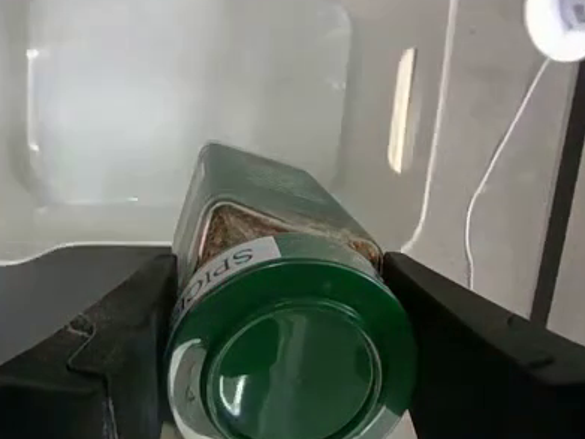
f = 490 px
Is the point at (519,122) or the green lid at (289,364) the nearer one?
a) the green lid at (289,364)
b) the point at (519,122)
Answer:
a
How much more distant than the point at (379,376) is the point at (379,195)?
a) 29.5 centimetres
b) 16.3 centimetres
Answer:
b
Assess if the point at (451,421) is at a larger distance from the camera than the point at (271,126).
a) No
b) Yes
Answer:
a
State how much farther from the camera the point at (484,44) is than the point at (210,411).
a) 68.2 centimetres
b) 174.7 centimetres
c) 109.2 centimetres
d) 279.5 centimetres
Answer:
c
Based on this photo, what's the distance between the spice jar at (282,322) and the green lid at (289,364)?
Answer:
0.8 centimetres.
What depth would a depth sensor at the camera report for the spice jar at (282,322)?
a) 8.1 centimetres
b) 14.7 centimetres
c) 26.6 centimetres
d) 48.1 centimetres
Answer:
a
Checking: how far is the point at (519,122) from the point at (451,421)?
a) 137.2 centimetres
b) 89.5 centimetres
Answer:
a
